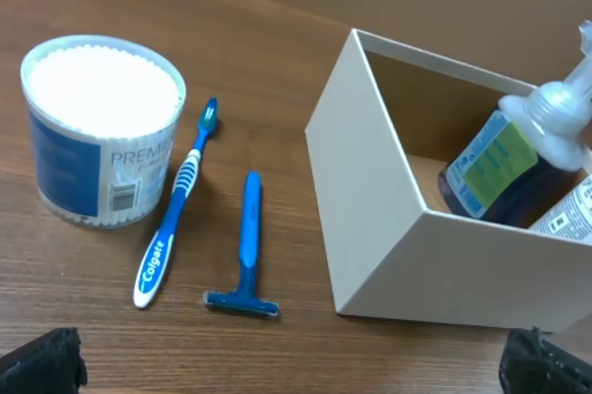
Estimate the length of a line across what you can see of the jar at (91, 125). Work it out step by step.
True size: about 10.6 cm
Endpoints: (69, 220), (113, 38)
Size in pixels = sqrt((113 - 69)^2 + (220 - 38)^2) = 187 px
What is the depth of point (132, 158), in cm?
22.0
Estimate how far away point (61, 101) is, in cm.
20.6
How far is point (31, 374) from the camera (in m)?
0.08
